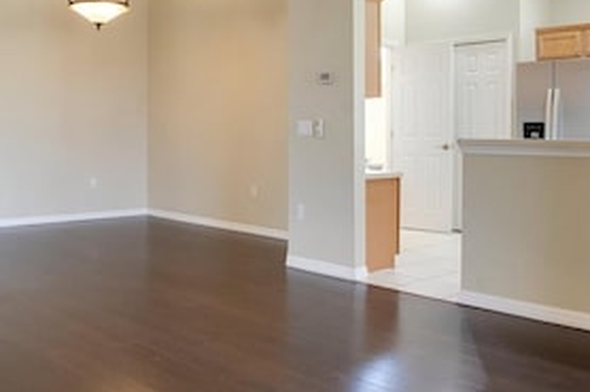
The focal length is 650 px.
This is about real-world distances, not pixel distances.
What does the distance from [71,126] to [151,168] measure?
4.04 ft

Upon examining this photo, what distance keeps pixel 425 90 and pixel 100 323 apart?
504 cm

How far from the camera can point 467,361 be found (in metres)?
3.42

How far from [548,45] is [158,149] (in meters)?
4.80

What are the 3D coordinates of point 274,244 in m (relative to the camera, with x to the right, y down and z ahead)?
(-0.22, 0.46, 6.54)

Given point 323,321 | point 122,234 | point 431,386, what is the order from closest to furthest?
point 431,386 < point 323,321 < point 122,234

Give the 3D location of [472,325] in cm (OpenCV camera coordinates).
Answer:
(102, 74, 402)

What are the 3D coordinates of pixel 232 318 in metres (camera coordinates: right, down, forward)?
(-0.39, 0.72, 3.99)

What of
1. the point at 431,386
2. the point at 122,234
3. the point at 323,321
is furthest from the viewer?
the point at 122,234

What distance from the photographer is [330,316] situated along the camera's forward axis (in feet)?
13.5

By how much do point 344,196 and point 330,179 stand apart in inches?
7.4

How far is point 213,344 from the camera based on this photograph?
353cm

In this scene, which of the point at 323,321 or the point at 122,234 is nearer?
the point at 323,321

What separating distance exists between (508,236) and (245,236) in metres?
3.34

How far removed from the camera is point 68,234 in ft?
22.4

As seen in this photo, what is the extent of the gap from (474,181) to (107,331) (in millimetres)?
2478

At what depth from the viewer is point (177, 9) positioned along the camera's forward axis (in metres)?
7.82

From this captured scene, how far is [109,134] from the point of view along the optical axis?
26.5ft

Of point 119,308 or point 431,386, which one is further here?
point 119,308

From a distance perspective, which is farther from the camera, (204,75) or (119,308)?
(204,75)

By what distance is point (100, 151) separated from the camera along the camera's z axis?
803cm

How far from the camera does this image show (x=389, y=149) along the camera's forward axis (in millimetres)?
7887

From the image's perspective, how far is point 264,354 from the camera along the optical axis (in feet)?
11.1
